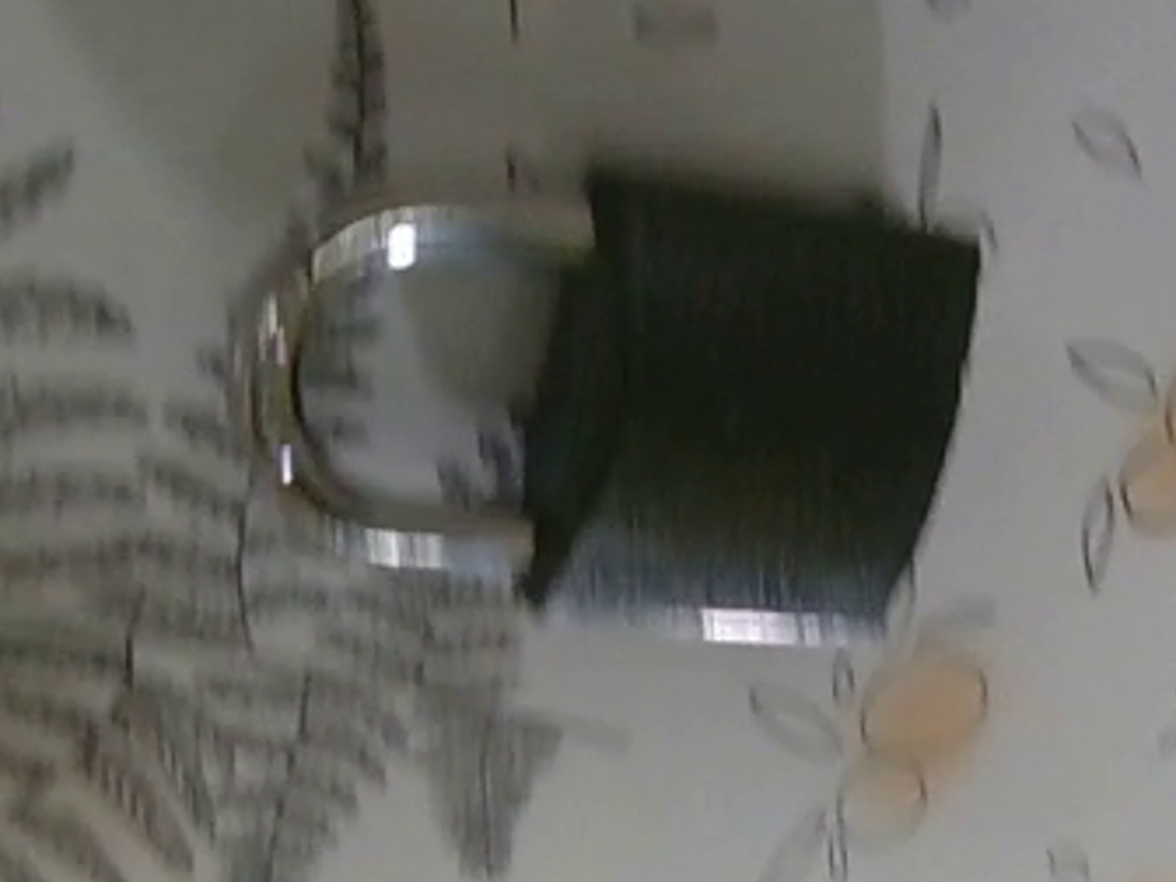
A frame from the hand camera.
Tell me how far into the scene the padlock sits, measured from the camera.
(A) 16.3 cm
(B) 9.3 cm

(B)

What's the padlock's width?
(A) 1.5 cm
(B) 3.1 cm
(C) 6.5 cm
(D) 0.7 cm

(B)

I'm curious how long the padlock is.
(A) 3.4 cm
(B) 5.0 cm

(B)

